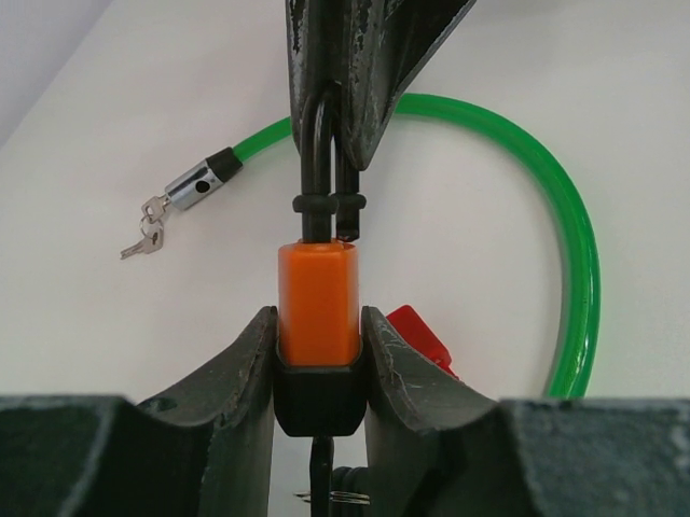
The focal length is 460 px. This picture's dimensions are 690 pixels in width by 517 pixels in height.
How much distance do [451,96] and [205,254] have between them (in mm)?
194

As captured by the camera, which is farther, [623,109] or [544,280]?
[623,109]

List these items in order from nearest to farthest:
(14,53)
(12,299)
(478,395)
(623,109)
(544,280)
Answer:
(478,395), (544,280), (623,109), (12,299), (14,53)

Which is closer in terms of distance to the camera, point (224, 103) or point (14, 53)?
point (224, 103)

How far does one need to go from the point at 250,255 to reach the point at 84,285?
0.503 feet

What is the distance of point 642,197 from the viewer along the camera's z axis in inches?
8.58

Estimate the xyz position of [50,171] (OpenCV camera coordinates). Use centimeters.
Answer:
(-31.1, -9.1, 47.4)

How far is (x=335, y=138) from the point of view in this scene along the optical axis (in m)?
0.116

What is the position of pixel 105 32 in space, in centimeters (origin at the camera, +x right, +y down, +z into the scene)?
(-33.0, -31.0, 62.1)

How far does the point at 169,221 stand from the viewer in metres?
0.350

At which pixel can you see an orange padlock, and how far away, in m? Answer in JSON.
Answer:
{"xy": [319, 303], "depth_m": 0.107}

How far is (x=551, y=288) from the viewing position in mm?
212

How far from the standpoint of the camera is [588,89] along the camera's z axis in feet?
0.856

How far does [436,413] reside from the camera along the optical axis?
0.224ft

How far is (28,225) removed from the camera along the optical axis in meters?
0.435

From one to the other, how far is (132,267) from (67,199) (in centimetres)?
15.2

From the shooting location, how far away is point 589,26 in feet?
0.933

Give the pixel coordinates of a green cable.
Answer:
(564, 215)

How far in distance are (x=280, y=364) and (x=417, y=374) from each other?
0.034 meters
